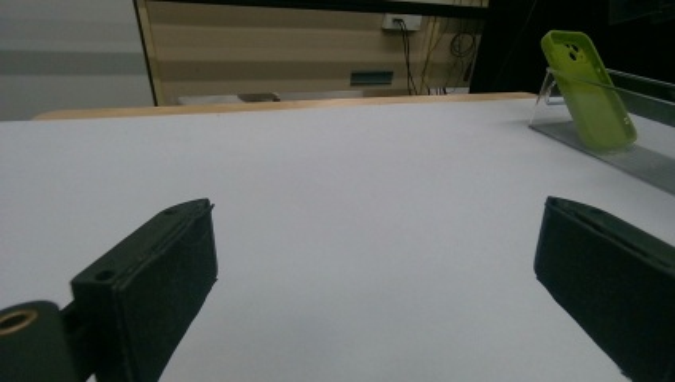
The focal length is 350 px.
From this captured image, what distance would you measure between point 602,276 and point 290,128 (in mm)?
332

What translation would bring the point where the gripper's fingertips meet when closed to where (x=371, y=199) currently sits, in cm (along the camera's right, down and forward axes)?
(1.6, -0.1, 15.2)

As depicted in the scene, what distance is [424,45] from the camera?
159.4 cm

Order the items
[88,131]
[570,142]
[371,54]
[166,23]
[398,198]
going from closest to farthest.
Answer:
[398,198], [88,131], [570,142], [166,23], [371,54]

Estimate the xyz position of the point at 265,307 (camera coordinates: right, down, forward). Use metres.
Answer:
(-0.037, 0.059, 0.173)

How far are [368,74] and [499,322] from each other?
1.523m

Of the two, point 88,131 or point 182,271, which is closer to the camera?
point 182,271

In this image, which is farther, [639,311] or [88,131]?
[88,131]

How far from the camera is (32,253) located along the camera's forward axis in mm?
191

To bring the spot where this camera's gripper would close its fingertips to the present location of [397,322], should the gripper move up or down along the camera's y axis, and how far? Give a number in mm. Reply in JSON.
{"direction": "down", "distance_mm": 58}

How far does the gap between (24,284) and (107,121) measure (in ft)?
0.748

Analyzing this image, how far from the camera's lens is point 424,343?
162mm

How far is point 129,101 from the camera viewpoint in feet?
4.145

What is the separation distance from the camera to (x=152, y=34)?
120.4cm

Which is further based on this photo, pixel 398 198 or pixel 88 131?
pixel 88 131

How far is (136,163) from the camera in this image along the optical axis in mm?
286

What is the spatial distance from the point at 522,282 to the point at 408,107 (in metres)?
0.321

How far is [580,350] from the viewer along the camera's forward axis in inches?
6.49

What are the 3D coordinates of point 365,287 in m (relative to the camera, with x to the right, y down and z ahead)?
(0.015, 0.053, 0.190)

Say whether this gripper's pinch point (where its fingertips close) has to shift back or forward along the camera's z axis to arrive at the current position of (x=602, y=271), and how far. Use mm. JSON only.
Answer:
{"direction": "back", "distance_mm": 39}

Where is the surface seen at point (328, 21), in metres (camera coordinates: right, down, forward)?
(-0.039, -0.684, 1.388)

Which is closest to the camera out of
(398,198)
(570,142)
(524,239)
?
(524,239)

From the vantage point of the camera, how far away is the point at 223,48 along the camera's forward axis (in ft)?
4.293

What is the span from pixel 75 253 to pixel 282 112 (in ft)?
0.895

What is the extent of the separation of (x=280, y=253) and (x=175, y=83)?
133.3cm

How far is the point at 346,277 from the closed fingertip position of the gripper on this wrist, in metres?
0.091

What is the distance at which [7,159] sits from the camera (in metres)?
0.273
